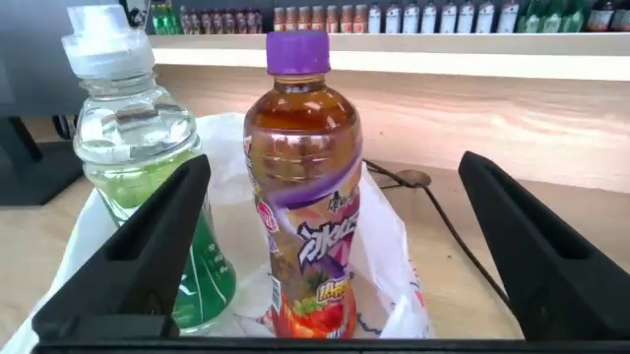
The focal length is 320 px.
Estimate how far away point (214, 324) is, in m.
0.26
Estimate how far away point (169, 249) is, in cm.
8.6
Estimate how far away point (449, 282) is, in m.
0.29
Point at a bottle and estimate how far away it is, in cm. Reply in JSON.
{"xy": [302, 126], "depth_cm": 14.4}
